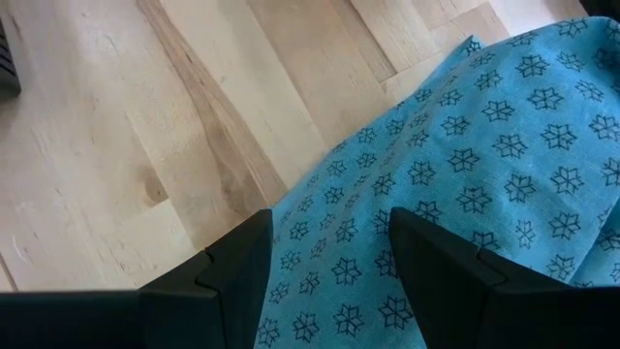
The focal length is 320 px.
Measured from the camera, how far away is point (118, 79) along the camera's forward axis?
0.174 meters

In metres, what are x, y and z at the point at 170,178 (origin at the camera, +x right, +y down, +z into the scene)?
(-0.074, 0.003, 0.169)

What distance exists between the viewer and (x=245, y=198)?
17.0cm

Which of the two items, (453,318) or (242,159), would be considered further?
(242,159)

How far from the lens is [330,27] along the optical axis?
0.185 metres

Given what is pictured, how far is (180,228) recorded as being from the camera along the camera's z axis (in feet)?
0.545

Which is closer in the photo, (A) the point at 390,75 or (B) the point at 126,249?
(B) the point at 126,249

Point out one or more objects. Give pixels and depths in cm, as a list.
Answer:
- teal cloth (465,184): 10.6 cm

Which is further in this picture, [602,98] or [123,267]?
[123,267]

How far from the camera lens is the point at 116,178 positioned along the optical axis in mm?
167

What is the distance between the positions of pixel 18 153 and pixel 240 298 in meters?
0.173

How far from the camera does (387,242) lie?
10.7cm

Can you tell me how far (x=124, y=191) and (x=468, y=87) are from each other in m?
0.172

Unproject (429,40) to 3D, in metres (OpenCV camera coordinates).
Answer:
(0.072, -0.079, 0.188)

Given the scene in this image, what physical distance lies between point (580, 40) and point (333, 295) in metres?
0.129

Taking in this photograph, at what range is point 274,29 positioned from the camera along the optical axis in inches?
7.19

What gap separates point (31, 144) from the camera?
16.7 centimetres
